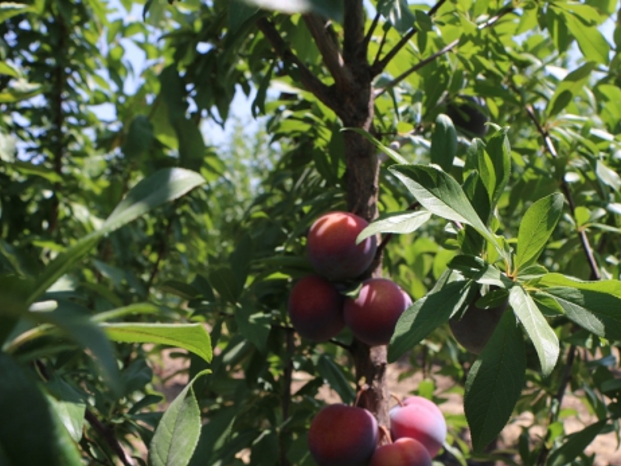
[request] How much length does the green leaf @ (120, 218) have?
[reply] 9.2 cm
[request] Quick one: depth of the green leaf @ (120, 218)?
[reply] 38.1 cm
